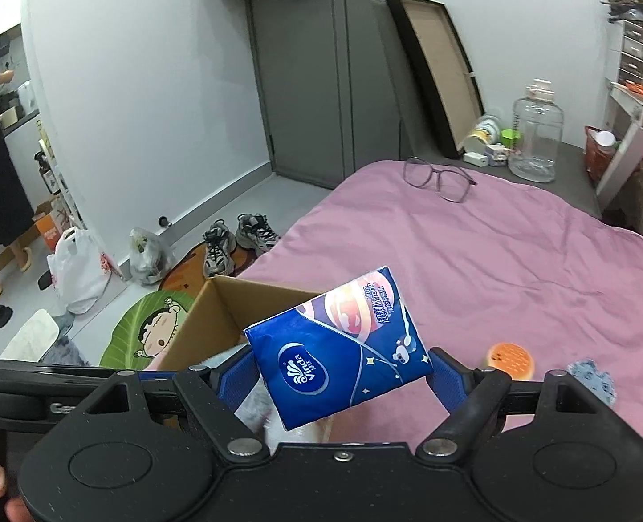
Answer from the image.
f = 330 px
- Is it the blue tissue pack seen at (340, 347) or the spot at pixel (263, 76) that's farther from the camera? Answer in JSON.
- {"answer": "spot at pixel (263, 76)"}
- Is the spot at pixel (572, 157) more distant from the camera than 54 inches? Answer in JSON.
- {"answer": false}
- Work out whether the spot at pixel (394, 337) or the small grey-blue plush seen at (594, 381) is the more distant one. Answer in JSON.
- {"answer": "small grey-blue plush seen at (594, 381)"}
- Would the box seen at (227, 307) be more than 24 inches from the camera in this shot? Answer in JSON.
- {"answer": false}
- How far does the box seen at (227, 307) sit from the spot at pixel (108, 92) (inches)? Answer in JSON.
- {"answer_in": 43.3}
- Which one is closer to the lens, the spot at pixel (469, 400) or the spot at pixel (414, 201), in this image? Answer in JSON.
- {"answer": "spot at pixel (469, 400)"}
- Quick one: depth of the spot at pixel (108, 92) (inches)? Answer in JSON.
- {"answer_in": 35.7}
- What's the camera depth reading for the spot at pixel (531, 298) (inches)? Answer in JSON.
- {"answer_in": 13.8}
